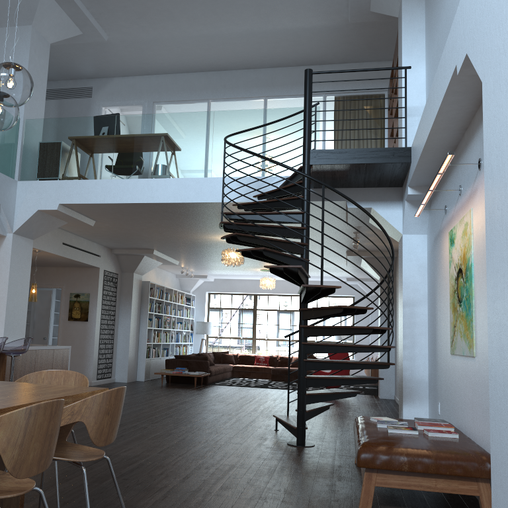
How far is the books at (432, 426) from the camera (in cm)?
485.2
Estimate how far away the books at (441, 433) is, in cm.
453.1
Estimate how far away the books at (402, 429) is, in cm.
461.8
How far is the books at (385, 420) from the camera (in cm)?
520.6
